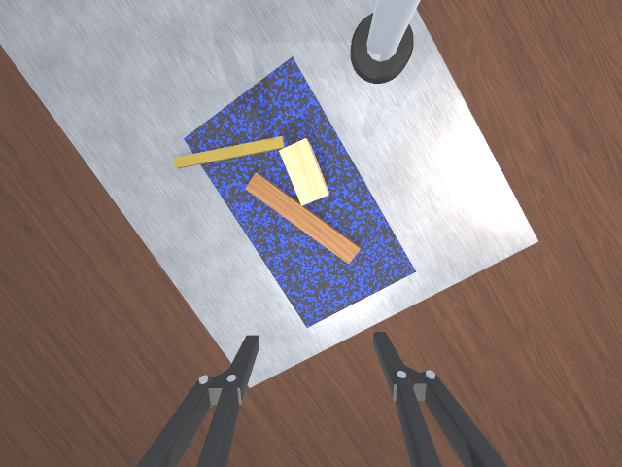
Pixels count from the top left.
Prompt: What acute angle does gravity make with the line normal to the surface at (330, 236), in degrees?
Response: 1 degree

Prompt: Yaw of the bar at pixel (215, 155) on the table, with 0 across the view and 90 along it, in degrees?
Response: 10 degrees

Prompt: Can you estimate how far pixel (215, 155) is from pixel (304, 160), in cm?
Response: 17 cm

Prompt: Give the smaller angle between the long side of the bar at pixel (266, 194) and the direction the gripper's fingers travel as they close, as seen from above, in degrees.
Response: 38 degrees

